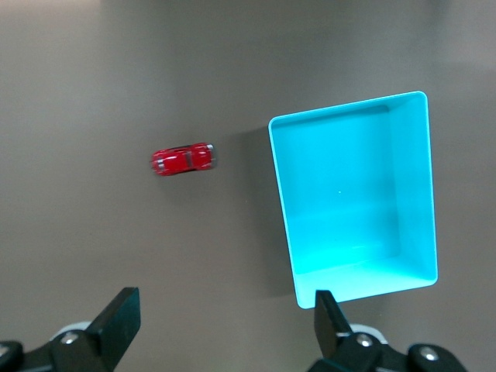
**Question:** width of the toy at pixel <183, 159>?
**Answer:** 3.9 cm

